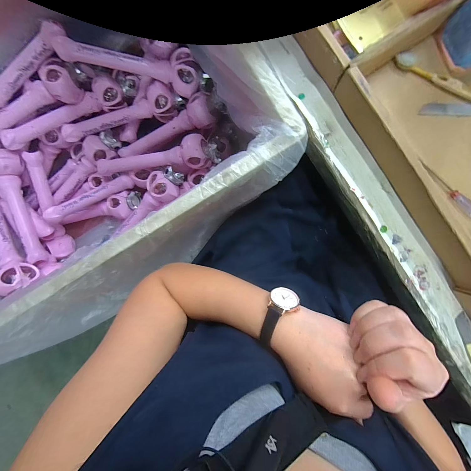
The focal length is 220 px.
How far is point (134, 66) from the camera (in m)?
0.550
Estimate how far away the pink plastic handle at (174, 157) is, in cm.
62.4
